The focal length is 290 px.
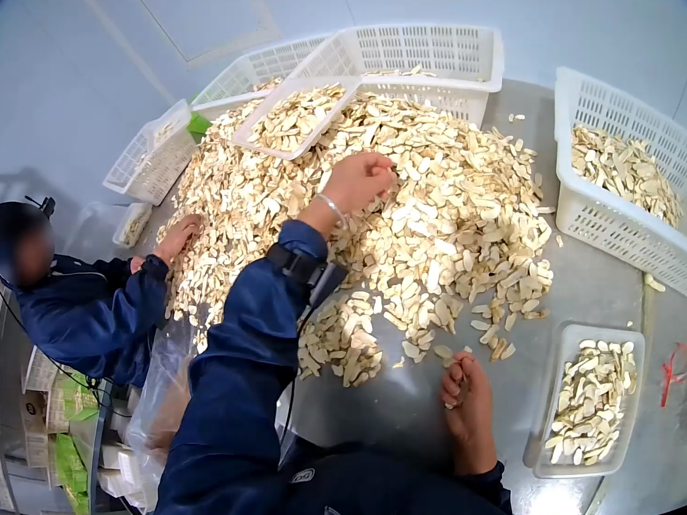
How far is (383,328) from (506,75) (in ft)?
2.830

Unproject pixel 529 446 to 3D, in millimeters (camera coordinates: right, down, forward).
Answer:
(309, 314, 317)

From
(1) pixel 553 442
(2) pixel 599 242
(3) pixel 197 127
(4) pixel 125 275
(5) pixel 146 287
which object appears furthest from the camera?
(3) pixel 197 127

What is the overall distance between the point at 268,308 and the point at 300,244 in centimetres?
8.9

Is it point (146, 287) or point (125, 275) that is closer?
point (146, 287)

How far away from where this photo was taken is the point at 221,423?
212mm

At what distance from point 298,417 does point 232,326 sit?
0.933 feet

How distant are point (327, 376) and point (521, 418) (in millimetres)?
360

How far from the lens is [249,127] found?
1.898 feet

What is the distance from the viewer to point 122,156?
1183mm

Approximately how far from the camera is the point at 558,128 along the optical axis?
1.106 feet

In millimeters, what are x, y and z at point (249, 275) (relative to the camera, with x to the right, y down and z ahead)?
(-116, 22, 337)

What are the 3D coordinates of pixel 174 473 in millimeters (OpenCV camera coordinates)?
(-140, 177, 150)

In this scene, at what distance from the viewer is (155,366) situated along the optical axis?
695 mm

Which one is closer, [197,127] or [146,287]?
[146,287]

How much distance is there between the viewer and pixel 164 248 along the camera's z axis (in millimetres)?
691

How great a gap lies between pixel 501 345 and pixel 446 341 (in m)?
0.098

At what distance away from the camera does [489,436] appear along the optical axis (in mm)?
300

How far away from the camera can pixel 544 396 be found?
1.155 ft

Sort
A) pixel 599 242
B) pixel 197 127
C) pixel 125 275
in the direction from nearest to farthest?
pixel 599 242 < pixel 125 275 < pixel 197 127

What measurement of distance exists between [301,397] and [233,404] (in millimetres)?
283

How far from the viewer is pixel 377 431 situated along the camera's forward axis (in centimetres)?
41.2

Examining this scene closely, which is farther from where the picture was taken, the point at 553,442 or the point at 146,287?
the point at 146,287
